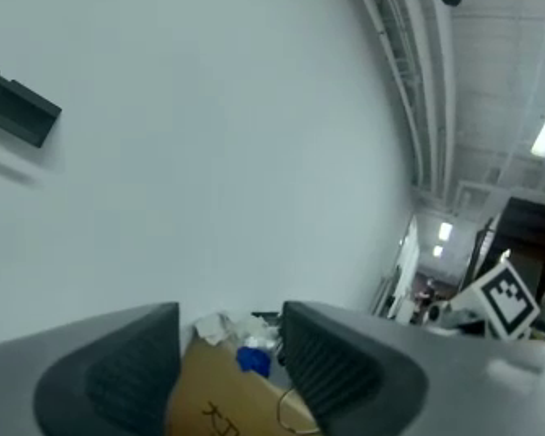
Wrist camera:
Operator: Measure the straight-line distance from the surface at <306, 69> to the surface at <443, 127>. [centimeters] No need to be exact. Leave out the unit.
Robot: 196
Operator: Which is closest to the camera between the surface at <43, 239> and the surface at <443, 127>?
Robot: surface at <43, 239>
Operator: how far away is the surface at <306, 135> from the camera in this shot
[centimeters] No need to be exact. Leave out the unit.
Robot: 109
Operator: From the camera, how far is the surface at <288, 176>, in centimeters? No need to be exact. Leave out the unit.
Robot: 106
Operator: dist the surface at <300, 270> to the surface at <288, 176>, in centimeters? No need to be exact. Leave out the unit.
Robot: 58
